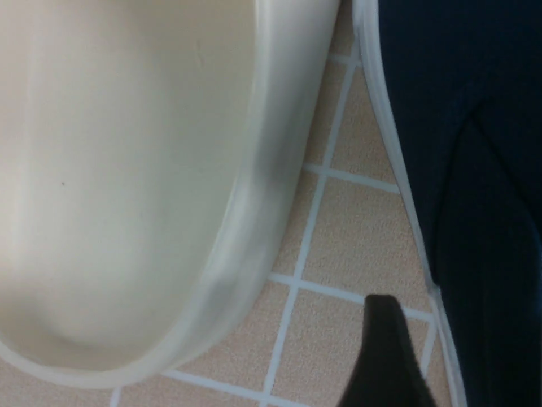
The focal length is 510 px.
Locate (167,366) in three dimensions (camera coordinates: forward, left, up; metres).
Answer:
(0.150, 0.030, -0.047)

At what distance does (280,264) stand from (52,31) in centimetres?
10.1

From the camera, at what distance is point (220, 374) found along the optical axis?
0.561 ft

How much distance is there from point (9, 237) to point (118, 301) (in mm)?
36

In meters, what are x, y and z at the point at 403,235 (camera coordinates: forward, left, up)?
(0.168, -0.045, -0.011)

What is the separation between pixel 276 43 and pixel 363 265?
3.03 inches

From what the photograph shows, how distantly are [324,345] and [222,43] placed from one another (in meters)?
0.10

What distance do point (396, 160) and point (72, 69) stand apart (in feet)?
0.35

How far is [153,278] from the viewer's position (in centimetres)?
15.7

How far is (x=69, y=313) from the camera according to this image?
15.9 cm

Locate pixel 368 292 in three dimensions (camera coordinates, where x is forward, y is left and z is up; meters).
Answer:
(0.168, -0.033, -0.030)

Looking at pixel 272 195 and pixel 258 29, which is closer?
pixel 258 29

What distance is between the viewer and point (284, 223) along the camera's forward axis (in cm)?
16.9

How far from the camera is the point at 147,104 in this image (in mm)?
164

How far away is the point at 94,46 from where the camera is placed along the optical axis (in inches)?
6.49

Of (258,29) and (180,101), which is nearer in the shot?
(258,29)

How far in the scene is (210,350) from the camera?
0.17m

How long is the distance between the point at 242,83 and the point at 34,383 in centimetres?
12.2

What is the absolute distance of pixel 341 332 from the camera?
0.551 feet

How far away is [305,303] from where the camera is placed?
170mm
